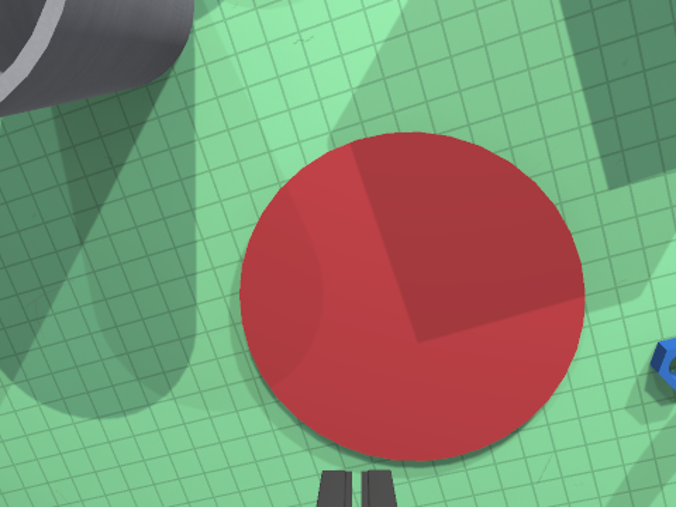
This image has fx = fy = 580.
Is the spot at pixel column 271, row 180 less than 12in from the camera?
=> yes
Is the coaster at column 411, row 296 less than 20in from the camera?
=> yes
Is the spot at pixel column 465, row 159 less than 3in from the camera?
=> no
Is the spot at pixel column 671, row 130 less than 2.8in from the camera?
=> no
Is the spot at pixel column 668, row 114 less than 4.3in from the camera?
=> no
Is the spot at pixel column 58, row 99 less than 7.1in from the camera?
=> yes
